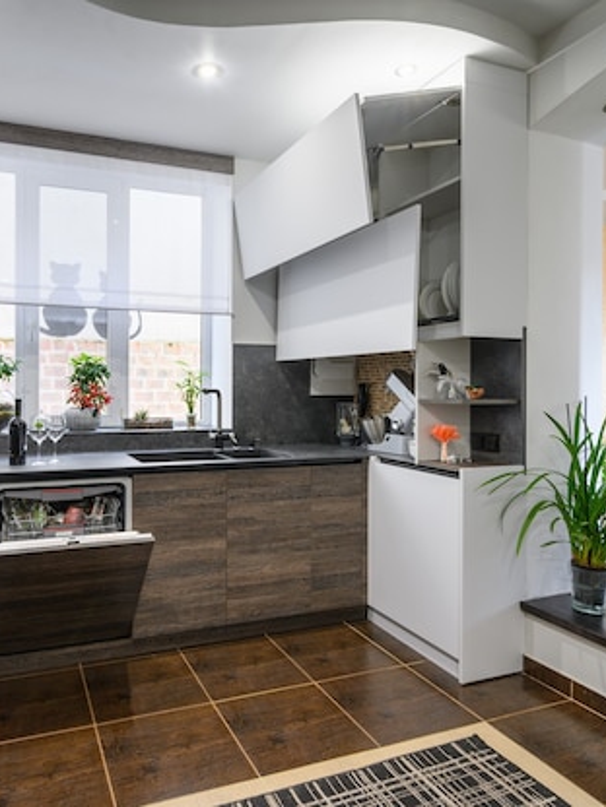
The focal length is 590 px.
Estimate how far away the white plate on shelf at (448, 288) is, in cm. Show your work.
Edge pixels: (450, 262), (450, 316)
Physical size ≈ 25.4 cm
Apparent size = 316 - 262 = 54 px
Depth = focal length × physical size / apparent size = 590 × 25.4 / 54 = 277.5 cm
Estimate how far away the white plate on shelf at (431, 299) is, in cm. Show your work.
Edge pixels: (432, 281), (432, 321)
Physical size ≈ 19.1 cm
Apparent size = 321 - 281 = 40 px
Depth = focal length × physical size / apparent size = 590 × 19.1 / 40 = 281.7 cm
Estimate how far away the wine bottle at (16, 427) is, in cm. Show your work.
Edge pixels: (18, 397), (18, 466)
Physical size ≈ 32.4 cm
Apparent size = 466 - 397 = 69 px
Depth = focal length × physical size / apparent size = 590 × 32.4 / 69 = 277.0 cm
